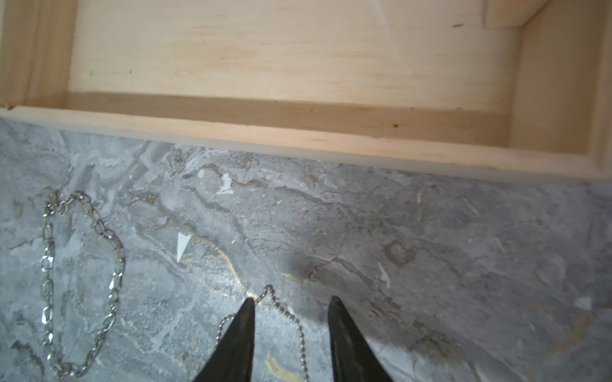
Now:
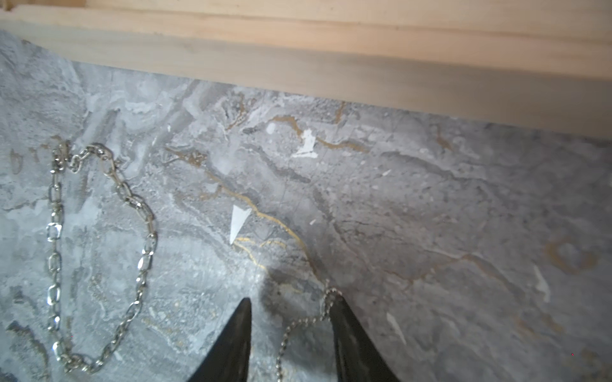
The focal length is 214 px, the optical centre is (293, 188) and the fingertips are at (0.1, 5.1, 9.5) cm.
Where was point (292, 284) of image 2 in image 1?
[222, 290]
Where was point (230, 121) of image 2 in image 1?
[173, 169]
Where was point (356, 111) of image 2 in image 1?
[256, 158]
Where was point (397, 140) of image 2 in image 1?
[284, 178]
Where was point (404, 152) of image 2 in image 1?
[289, 186]
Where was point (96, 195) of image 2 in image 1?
[79, 232]
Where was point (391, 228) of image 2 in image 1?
[285, 242]
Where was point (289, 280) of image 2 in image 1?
[220, 287]
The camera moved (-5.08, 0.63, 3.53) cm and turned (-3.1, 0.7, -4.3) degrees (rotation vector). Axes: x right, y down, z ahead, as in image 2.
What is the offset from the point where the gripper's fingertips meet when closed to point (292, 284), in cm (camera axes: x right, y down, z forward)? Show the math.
Same point in image 1: (222, 290)
Lens distortion: small
Corrected for the turn = (222, 290) rotated by (3.1, -0.7, 4.3) degrees = (214, 271)
Shift in x = 214 - 292 = -78 px
Pixels from centre = 214 - 293 = -79 px
Depth = (focal length * move right - pixels from centre * move ahead) / shift = (214 * (-5.08) - (-79) * 3.53) / (-78) = (-1087.12 - (-278.87)) / (-78) = -808.25 / (-78) = 10.4 cm
Right of the camera ~ -0.1 cm
Down from the camera ~ 4.4 cm
Offset = (right, down, depth) - fingertips = (-0.1, 4.4, 10.4) - (0.1, 5.1, 9.5) = (-0.2, -0.7, 0.9) cm
Between the fingers? maybe
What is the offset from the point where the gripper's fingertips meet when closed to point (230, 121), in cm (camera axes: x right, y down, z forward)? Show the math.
Same point in image 1: (173, 169)
Lens distortion: small
Corrected for the turn = (173, 169) rotated by (3.1, -0.7, 4.3) degrees = (171, 148)
Shift in x = 171 - 230 = -59 px
Pixels from centre = 171 - 293 = -122 px
Depth = (focal length * move right - pixels from centre * move ahead) / shift = (214 * (-5.08) - (-122) * 3.53) / (-59) = (-1087.12 - (-430.66)) / (-59) = -656.46 / (-59) = 11.1 cm
Right of the camera ~ -3.3 cm
Down from the camera ~ -3.3 cm
Offset = (right, down, depth) - fingertips = (-3.3, -3.3, 11.1) - (0.1, 5.1, 9.5) = (-3.4, -8.4, 1.6) cm
Between the fingers? no
